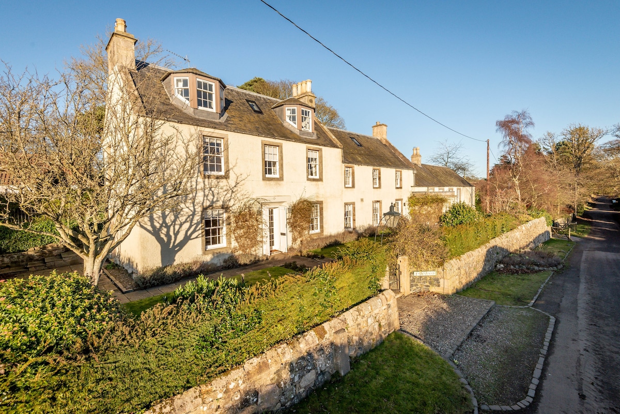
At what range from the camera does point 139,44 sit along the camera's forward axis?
40.3ft

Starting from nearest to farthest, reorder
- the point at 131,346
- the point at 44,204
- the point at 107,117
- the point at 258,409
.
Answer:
the point at 131,346 → the point at 258,409 → the point at 44,204 → the point at 107,117

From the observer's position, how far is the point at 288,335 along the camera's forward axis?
5594 mm

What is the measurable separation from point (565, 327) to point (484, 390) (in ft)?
17.9

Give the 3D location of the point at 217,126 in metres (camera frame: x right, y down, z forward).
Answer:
(-4.18, -3.65, 12.83)

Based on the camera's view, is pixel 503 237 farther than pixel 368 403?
Yes

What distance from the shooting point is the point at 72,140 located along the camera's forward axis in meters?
6.27

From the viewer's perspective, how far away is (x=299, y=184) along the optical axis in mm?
16594

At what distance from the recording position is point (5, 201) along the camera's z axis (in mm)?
14273

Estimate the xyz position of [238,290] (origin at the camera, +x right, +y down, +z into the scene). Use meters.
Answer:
(-1.49, 1.73, 5.89)

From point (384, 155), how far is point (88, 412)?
25.6m

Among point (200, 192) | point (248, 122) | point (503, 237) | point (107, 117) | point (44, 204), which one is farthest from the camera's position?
point (503, 237)

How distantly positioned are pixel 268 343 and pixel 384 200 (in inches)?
808

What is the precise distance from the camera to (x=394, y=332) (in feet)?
27.3

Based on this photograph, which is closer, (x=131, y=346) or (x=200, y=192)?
(x=131, y=346)

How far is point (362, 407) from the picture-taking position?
17.9 ft

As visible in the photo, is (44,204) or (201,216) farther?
(201,216)

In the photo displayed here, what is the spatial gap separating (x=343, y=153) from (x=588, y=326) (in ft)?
51.5

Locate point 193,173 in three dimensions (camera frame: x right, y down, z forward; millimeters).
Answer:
(-4195, -1191, 10195)

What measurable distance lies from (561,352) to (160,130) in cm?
1500

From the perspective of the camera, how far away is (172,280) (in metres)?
11.2

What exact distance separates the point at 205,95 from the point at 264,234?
7.23 m

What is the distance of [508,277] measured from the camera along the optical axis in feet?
49.1
